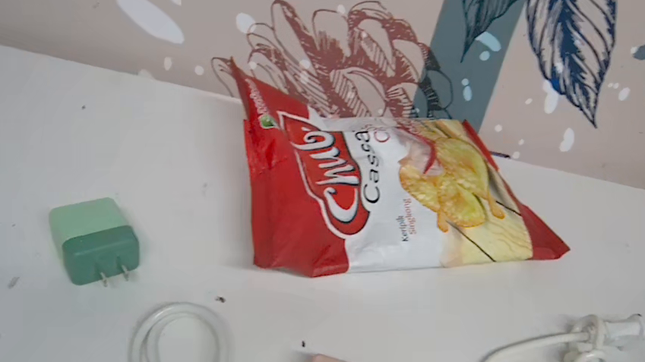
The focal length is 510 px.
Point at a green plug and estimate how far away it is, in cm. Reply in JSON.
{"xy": [97, 241], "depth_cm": 31.4}
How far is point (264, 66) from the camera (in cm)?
53.7
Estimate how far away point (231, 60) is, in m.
0.529
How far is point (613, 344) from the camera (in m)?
0.409
